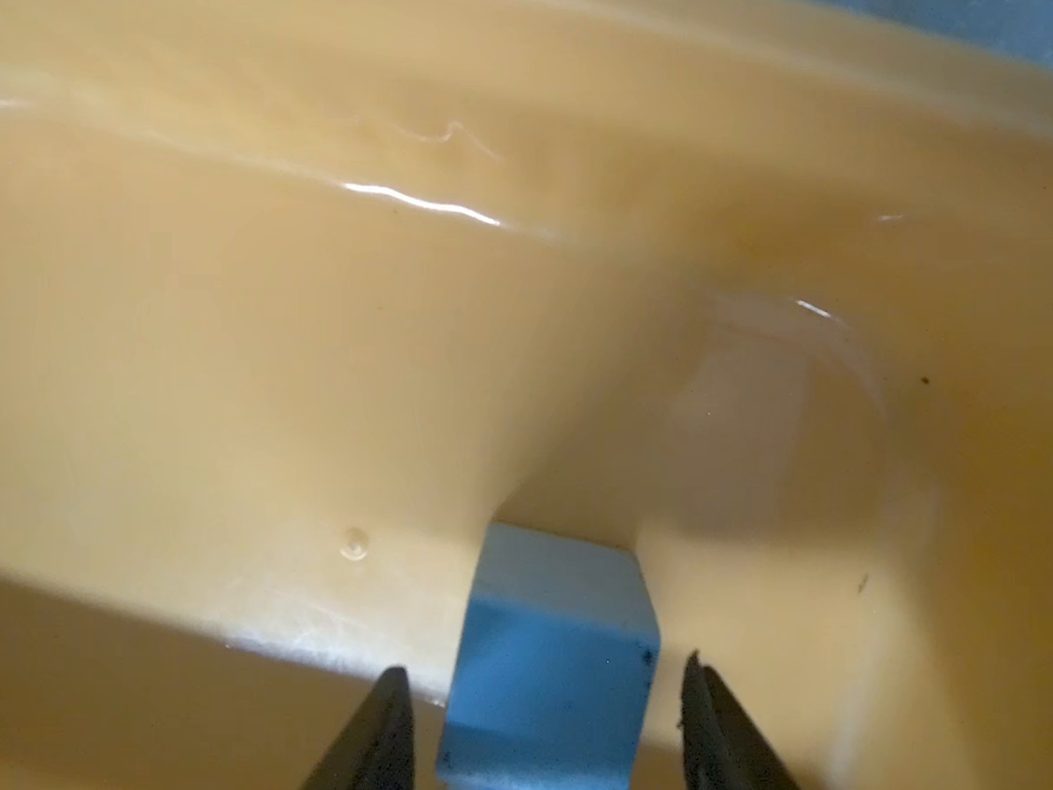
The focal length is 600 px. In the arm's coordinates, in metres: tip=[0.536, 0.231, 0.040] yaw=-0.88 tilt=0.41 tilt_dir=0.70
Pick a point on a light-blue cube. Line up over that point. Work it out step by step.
Light-blue cube: at (562, 634)
Going straight down, the gripper lands at: (536, 700)
Error right in the image ~ 0.004 m
Error up in the image ~ 0.014 m
Image right, in the arm's axes = (cos(yaw), sin(yaw)) = (cos(-0.88), sin(-0.88)) = (0.637, -0.771)
Image up, in the arm's axes = (-sin(yaw), cos(yaw)) = (0.771, 0.637)
Move = error right * image right + error up * image up = 0.004 * (0.637, -0.771) + 0.014 * (0.771, 0.637) = (0.013, 0.006) m
Goal = tip + move = (0.536, 0.231) + (0.013, 0.006) = (0.549, 0.237) m
Distance to move = sqrt(0.013**2 + 0.006**2) = 0.014 m
Lined up before moving (within 0.02 m)? 0.014 < 0.02, so yes
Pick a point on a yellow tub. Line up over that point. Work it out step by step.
Yellow tub: at (244, 220)
Going straight down, the gripper lands at: (536, 700)
Error right in the image ~ -0.059 m
Error up in the image ~ 0.075 m
Image right, in the arm's axes = (cos(yaw), sin(yaw)) = (cos(-0.88), sin(-0.88)) = (0.637, -0.771)
Image up, in the arm's axes = (-sin(yaw), cos(yaw)) = (0.771, 0.637)
Move = error right * image right + error up * image up = -0.059 * (0.637, -0.771) + 0.075 * (0.771, 0.637) = (0.020, 0.093) m
Goal = tip + move = (0.536, 0.231) + (0.020, 0.093) = (0.556, 0.324) m
Distance to move = sqrt(0.020**2 + 0.093**2) = 0.095 m
Lined up before moving (within 0.02 m)? 0.095 >= 0.02, so no
